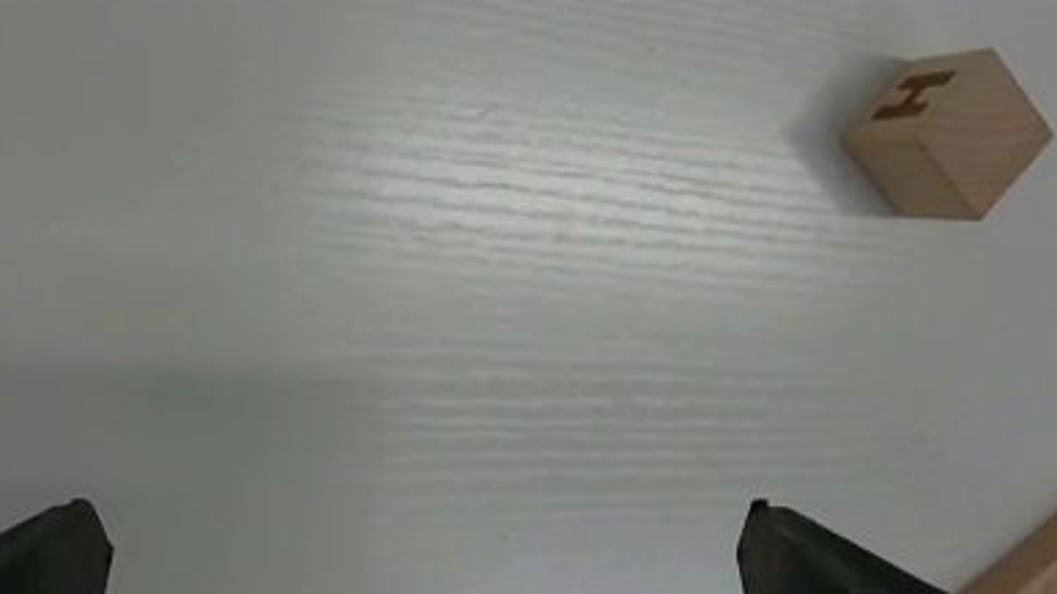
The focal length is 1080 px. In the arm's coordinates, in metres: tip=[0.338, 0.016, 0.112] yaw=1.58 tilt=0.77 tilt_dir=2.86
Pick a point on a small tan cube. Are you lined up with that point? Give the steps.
Small tan cube: pixel (951, 135)
Spot straight below the gripper: (313, 418)
Offset right in the image ≈ 0.148 m
Offset up in the image ≈ 0.065 m
Image right, in the arm's axes = (cos(yaw), sin(yaw)) = (cos(1.58), sin(1.58)) = (-0.009, 1.000)
Image up, in the arm's axes = (-sin(yaw), cos(yaw)) = (-1.000, -0.009)
Move = offset right · image right + offset up · image up = 0.148 · (-0.009, 1.000) + 0.065 · (-1.000, -0.009) = (-0.066, 0.147) m
Target = tip + move = (0.338, 0.016) + (-0.066, 0.147) = (0.272, 0.163) m
Length of the move = √((-0.066)² + 0.147²) = 0.161 m
Lined up (within 0.02 m)? 0.161 ≥ 0.02, so no
